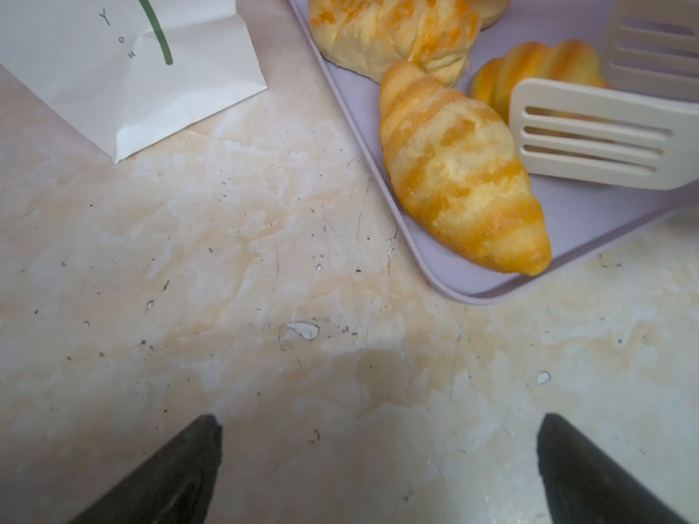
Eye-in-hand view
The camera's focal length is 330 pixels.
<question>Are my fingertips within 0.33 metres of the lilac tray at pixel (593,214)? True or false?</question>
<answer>True</answer>
